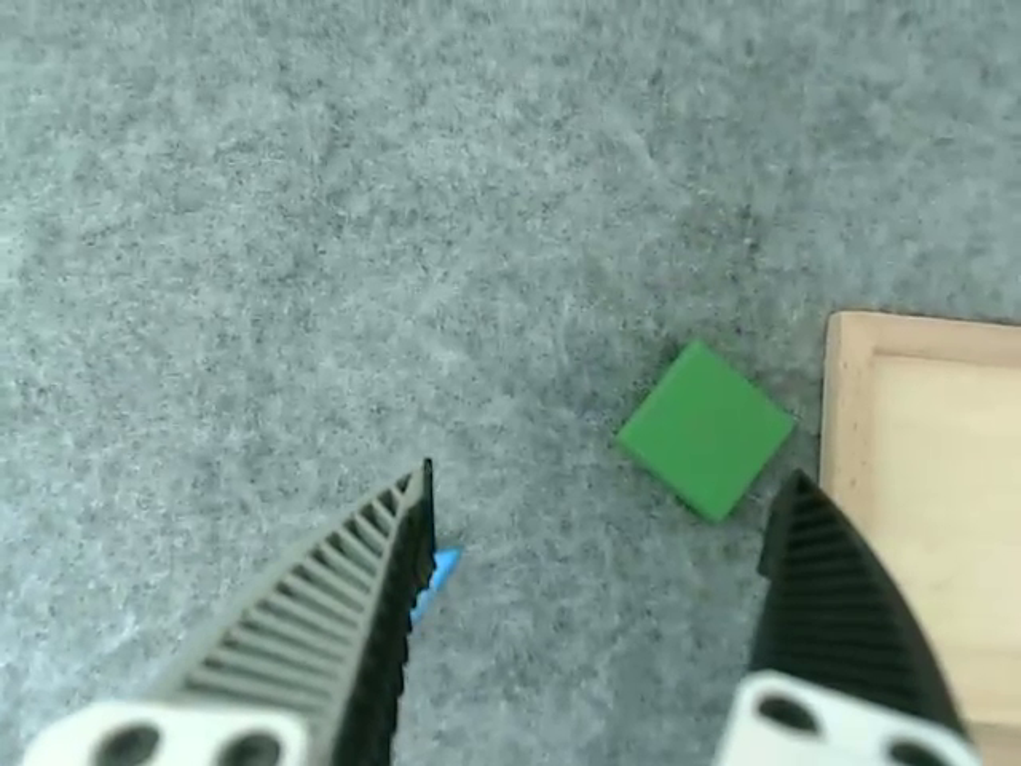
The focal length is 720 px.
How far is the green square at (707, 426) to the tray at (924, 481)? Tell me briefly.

roughly 55 mm

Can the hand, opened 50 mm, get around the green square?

yes

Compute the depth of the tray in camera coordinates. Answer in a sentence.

It's about 180 mm away.

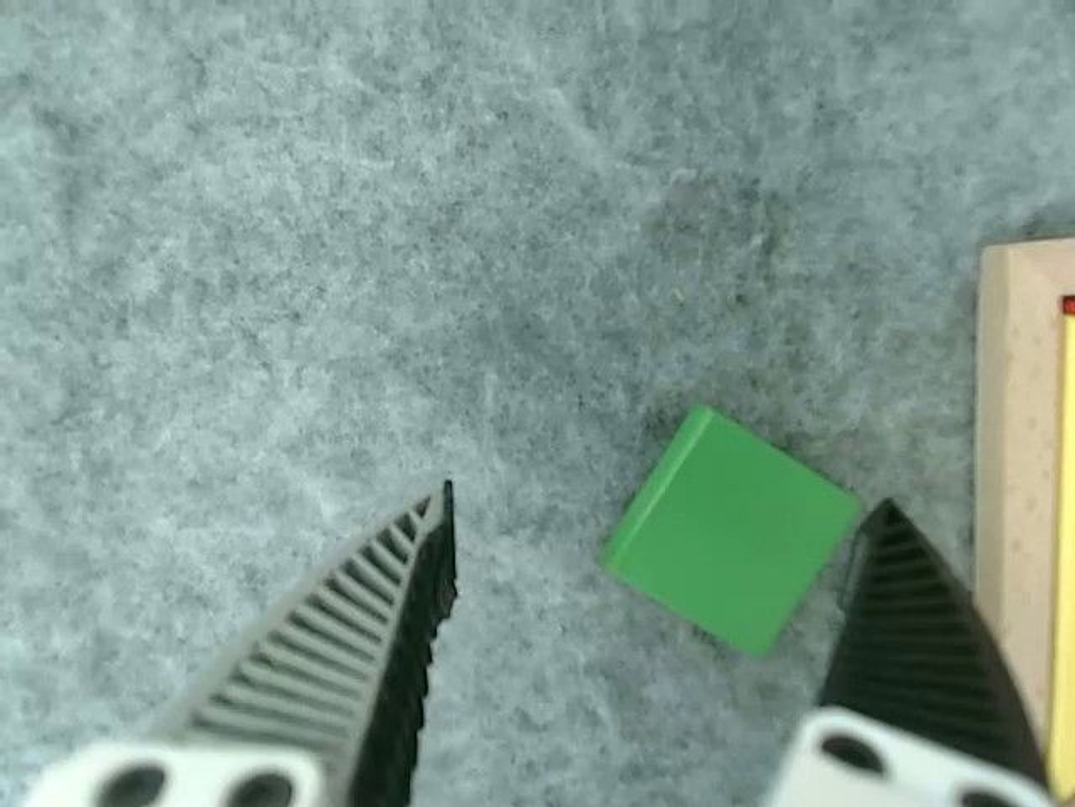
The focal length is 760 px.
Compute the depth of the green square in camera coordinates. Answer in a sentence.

It's about 131 mm away.

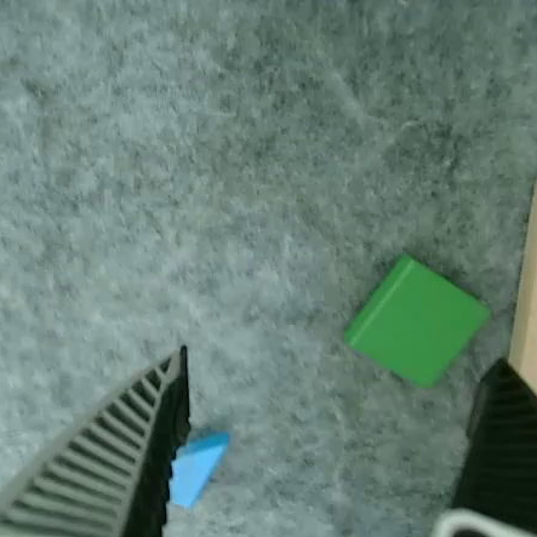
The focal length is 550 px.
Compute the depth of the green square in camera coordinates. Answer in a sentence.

It's about 171 mm away.

